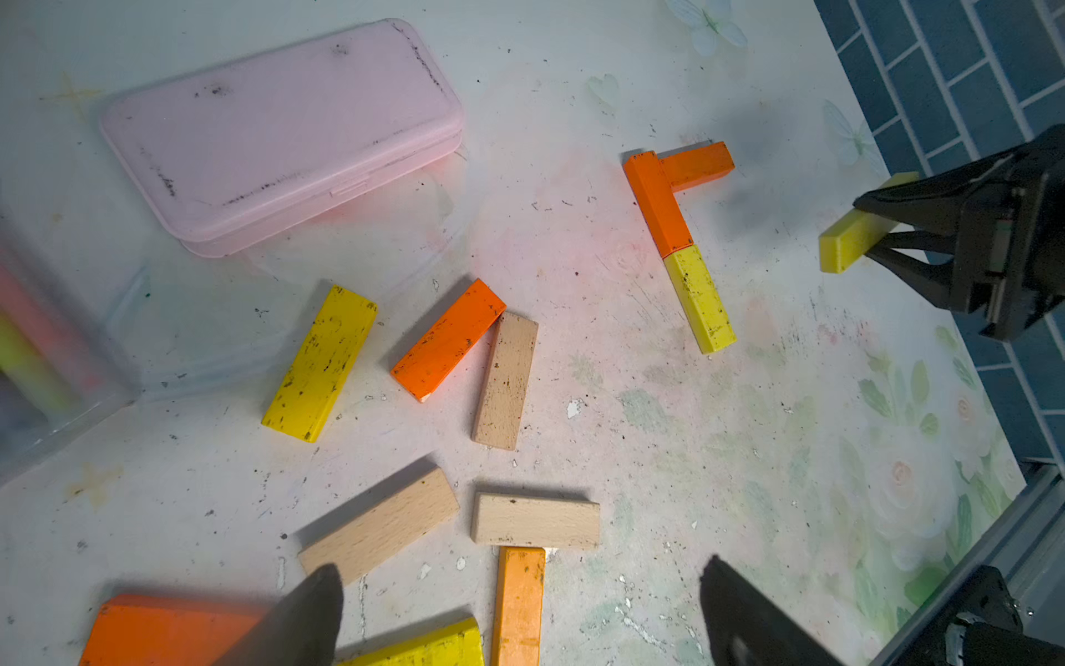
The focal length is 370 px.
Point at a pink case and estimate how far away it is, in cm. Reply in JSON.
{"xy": [246, 146], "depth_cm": 21.9}
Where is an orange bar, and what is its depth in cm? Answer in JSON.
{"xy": [645, 172], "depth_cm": 33.1}
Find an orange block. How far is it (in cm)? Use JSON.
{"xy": [467, 320], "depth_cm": 25.9}
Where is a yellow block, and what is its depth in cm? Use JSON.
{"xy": [297, 414], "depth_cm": 21.8}
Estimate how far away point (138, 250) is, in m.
0.220
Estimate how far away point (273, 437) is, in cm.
22.5
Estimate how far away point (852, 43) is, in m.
0.512
